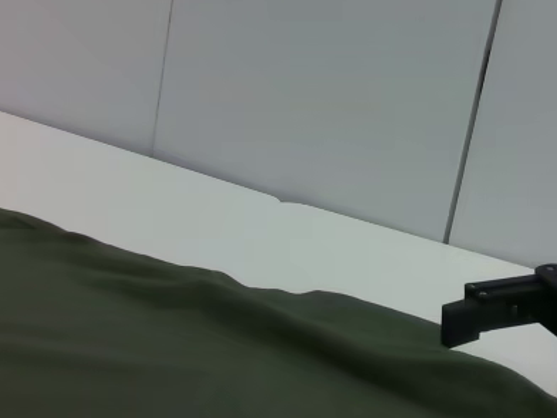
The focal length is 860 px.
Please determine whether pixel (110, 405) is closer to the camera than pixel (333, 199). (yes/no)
yes
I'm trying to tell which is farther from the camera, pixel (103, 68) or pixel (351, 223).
pixel (103, 68)
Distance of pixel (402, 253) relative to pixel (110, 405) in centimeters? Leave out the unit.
42.2
